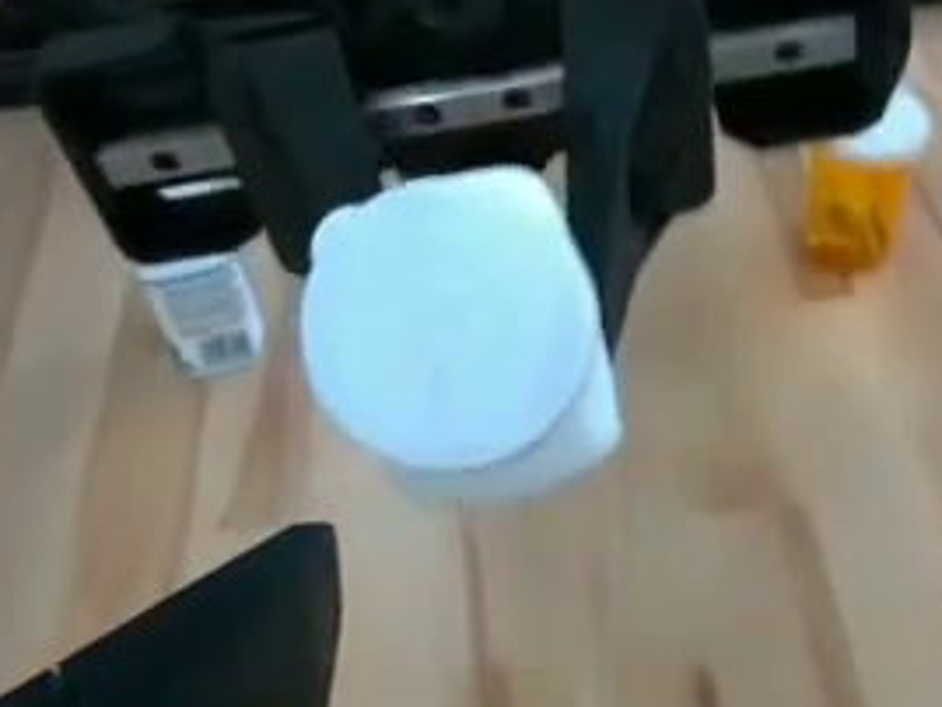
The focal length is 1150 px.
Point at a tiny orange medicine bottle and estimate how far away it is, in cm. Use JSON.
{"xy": [859, 166], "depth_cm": 43.8}
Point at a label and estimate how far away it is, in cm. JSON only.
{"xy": [197, 288], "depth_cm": 42.2}
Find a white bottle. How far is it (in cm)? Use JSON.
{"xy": [453, 330], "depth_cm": 14.8}
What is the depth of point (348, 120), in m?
0.221
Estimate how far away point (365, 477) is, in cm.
42.0
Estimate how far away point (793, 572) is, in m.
0.383
